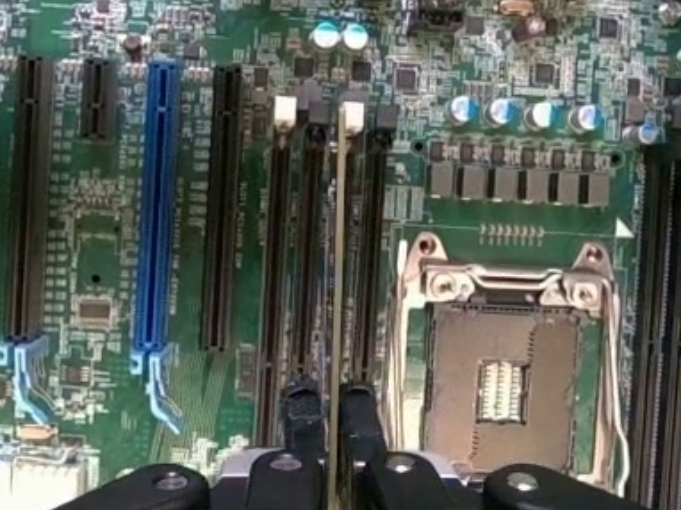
The CPU socket located at (505, 366) appears at a camera distance of 241 mm.
The camera sees point (113, 166) at a depth of 220 mm.
From the look of it, point (614, 430) is 249 mm from the camera.
The distance of point (113, 166) from the CPU socket located at (505, 366) is about 145 mm.
In the real scene, point (31, 197) and point (478, 252) are separated by 145 mm, point to point.
Point (172, 239) lies at roughly 224 mm from the camera.
Point (31, 197) is at a depth of 209 mm.
